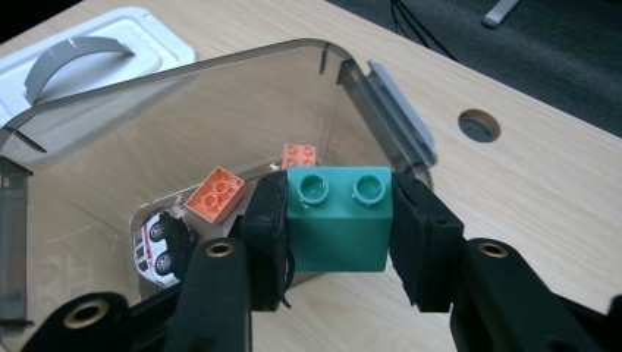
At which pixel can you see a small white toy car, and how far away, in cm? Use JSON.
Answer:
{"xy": [162, 245], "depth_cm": 24.5}

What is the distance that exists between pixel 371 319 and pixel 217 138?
8.13 inches

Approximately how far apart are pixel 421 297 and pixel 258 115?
0.758 feet

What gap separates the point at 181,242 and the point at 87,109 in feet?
0.392

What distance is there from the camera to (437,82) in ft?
1.320

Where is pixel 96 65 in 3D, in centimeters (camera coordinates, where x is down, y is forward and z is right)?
(-13.4, 38.4, -26.0)

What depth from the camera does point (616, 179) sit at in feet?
1.123

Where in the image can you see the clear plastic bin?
(110, 94)

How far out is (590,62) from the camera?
1361mm

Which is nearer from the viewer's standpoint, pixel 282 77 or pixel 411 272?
pixel 411 272

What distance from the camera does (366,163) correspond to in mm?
245

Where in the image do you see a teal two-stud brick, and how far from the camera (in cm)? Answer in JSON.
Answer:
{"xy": [338, 223], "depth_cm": 9.2}

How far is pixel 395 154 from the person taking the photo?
20.3 cm

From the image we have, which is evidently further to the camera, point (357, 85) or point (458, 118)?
point (458, 118)

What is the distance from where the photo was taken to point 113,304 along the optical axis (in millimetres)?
57

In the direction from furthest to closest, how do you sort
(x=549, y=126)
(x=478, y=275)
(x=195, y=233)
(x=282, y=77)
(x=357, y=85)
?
(x=549, y=126)
(x=195, y=233)
(x=282, y=77)
(x=357, y=85)
(x=478, y=275)

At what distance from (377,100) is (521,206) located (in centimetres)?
21.5

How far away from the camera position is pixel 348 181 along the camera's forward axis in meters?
0.097

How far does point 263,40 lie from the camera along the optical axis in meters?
0.429

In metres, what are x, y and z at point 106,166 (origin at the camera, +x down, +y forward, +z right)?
(-0.007, 0.249, -0.160)
